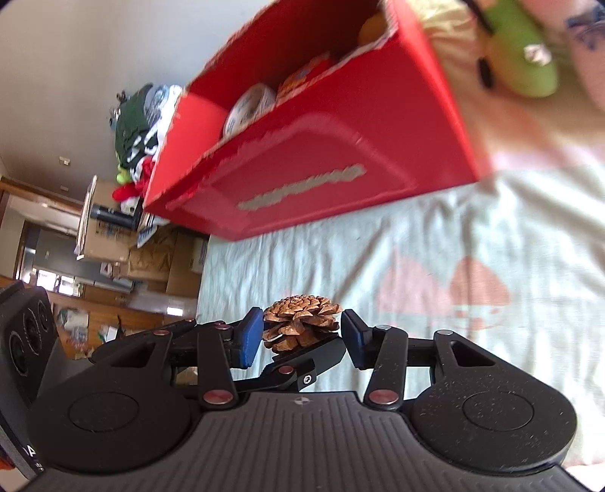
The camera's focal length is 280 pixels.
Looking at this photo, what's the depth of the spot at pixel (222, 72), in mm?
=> 291 mm.
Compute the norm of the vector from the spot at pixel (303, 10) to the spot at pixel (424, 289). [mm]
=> 276 mm.
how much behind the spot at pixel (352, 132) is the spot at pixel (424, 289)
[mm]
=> 40 mm.
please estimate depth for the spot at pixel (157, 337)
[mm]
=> 82 mm.
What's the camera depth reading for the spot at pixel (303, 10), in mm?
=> 208 mm.
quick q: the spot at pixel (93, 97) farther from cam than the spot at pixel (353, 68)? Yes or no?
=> Yes.
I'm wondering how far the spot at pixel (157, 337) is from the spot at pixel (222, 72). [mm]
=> 326 mm.
